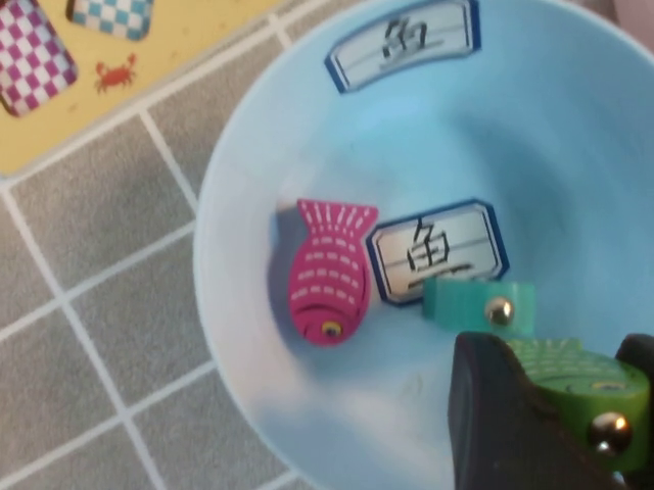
Using depth, how far is point x=353, y=455 from the light blue bowl located at x=236, y=338 in cm? Number only. -> 4.1
Where along the depth axis is the pink striped fish located at x=329, y=274, counting from the camera in cm? Number only. -> 16.8
Which is at a greater distance from the camera, the light blue bowl located at x=236, y=338 or point x=143, y=97? -> point x=143, y=97
